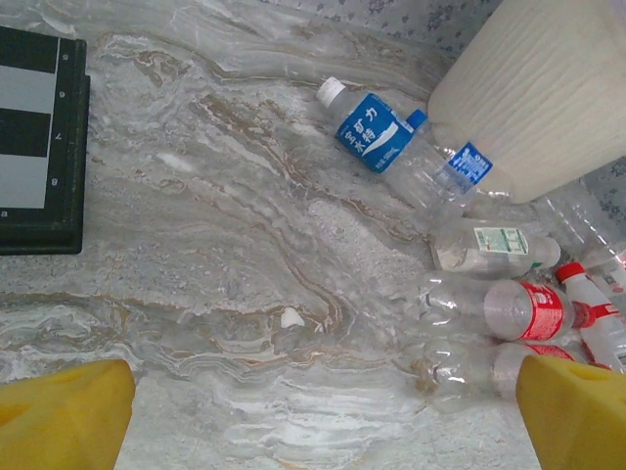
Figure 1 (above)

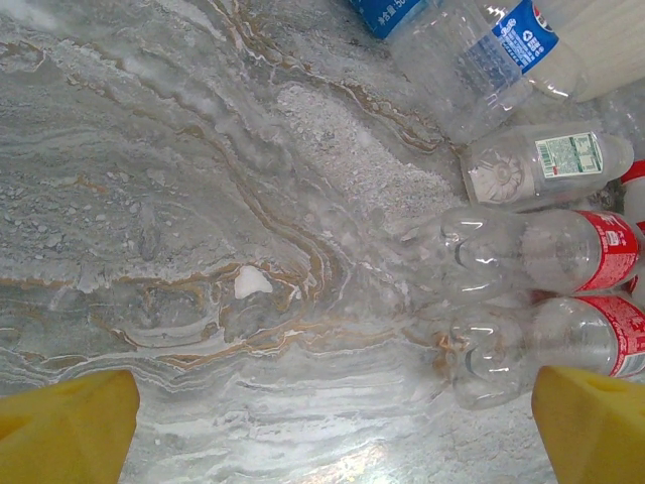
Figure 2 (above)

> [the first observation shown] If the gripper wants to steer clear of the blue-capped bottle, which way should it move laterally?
Left
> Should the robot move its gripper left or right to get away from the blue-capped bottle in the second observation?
Left
